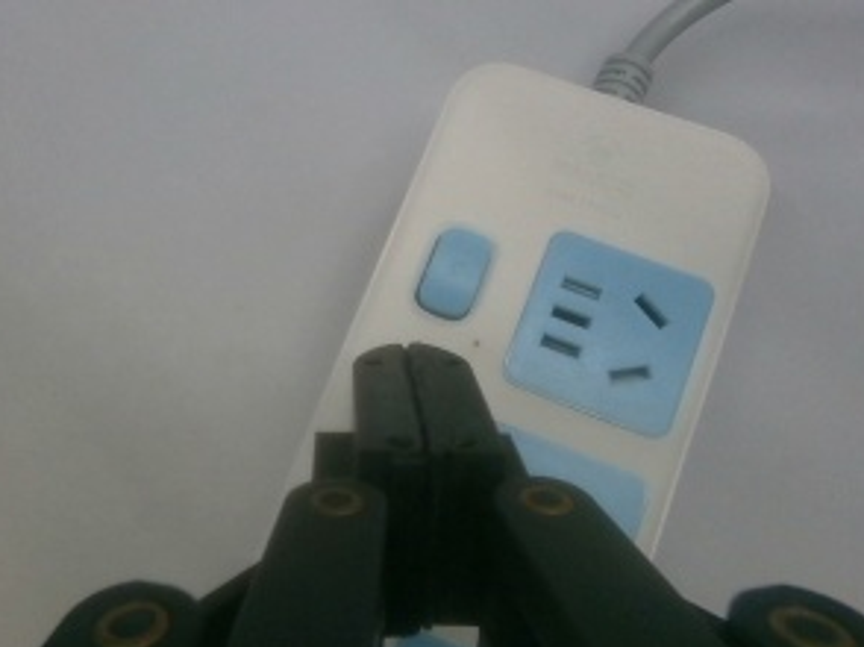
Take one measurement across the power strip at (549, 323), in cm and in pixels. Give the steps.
Real size ≈ 7.0 cm
Endpoints: (377, 267), (709, 376)
Size in pixels = √((709 - 377)² + (376 - 267)²) = 349 px
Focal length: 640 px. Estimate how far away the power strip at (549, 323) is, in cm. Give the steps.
Distance = focal length · real size / size in pixels = 640 · 7.0 / 349 = 12.8 cm
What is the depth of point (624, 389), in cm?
12.6
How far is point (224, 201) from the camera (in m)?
0.171
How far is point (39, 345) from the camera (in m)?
0.167
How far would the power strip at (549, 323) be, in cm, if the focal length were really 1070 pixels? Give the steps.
Distance = focal length · real size / size in pixels = 1070 · 7.0 / 349 = 21.5 cm
